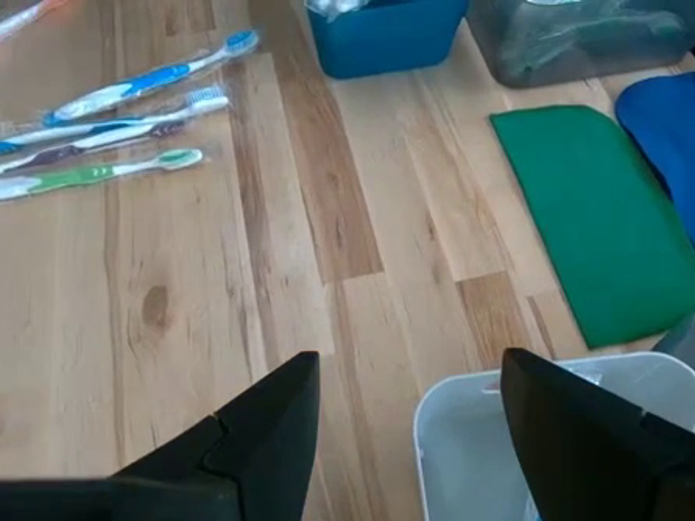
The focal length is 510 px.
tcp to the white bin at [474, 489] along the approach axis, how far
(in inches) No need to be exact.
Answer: Approximately 5 in.
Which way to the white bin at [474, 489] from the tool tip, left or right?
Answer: Going by the photo, right.
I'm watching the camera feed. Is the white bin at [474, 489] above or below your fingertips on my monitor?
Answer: In the image, the white bin at [474, 489] is below the fingertips.
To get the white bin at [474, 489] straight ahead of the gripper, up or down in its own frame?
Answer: It's down in the gripper's frame.
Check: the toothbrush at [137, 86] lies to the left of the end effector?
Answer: yes
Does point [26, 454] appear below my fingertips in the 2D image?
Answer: Yes.
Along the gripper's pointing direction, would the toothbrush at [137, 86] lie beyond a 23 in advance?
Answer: no
